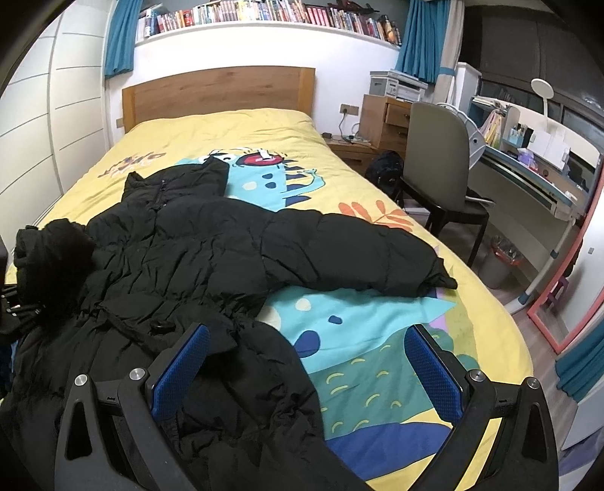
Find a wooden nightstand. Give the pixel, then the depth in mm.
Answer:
(381, 113), 1439 mm

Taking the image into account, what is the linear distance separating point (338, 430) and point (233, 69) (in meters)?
1.99

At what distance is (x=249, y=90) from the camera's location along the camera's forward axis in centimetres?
138.7

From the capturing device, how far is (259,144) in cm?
103.3

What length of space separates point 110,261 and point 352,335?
0.44 m

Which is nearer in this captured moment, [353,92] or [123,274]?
[123,274]

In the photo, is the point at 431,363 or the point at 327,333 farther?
the point at 327,333

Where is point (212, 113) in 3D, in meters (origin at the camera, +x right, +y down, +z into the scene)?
(-0.671, -1.027, 1.332)

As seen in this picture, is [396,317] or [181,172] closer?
[396,317]

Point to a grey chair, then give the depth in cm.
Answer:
[438, 158], 83.2 cm

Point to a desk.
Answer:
(529, 177)

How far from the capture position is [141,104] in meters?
1.17

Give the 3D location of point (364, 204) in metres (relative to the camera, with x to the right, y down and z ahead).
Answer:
(0.157, -0.146, 0.611)

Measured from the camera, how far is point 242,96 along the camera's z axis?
140.3 cm

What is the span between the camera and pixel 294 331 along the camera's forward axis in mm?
297

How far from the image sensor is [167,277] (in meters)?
0.30

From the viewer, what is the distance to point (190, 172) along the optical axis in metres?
0.51

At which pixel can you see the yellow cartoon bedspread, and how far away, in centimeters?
[233,132], 117.8 centimeters

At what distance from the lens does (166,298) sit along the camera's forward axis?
27.4 cm

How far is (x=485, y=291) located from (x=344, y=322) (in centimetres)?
32.6

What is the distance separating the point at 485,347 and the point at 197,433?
412mm

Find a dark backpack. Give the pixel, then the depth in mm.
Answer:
(386, 170), 1499 mm

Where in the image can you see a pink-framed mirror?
[566, 283]
